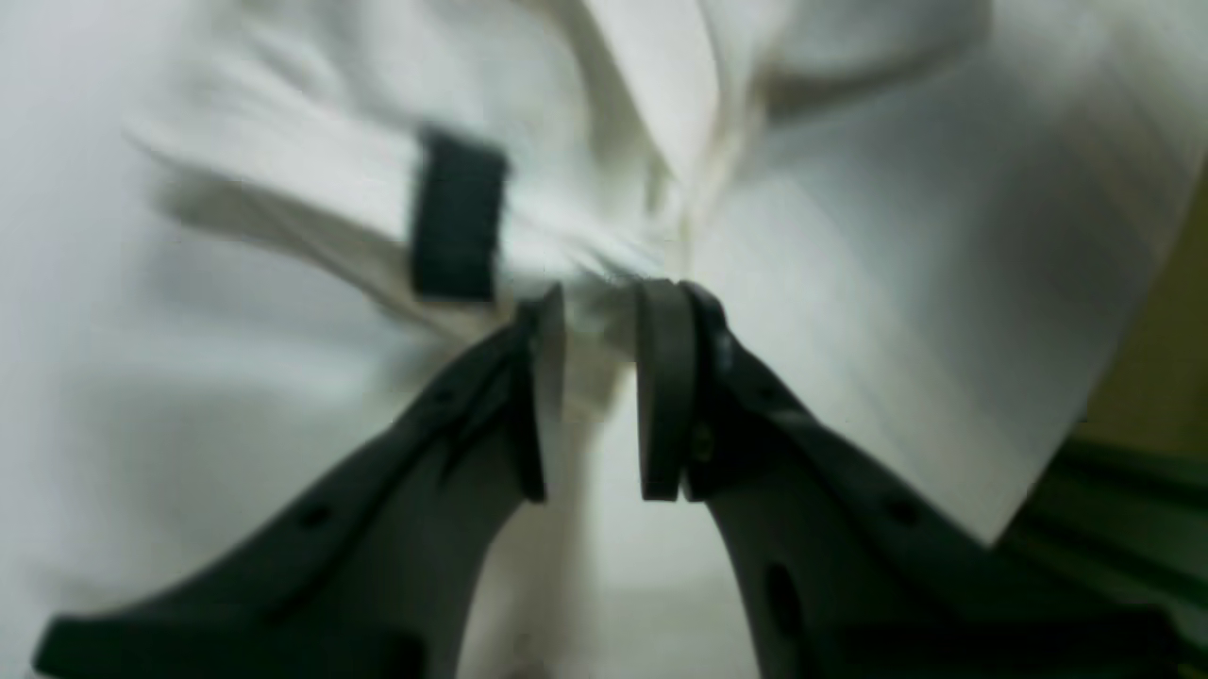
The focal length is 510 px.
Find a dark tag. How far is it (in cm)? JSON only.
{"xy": [460, 216], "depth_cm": 12.1}
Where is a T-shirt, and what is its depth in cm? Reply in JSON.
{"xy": [554, 139], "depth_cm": 12.4}
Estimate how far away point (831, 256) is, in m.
0.158
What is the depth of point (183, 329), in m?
0.160
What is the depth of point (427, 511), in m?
0.070
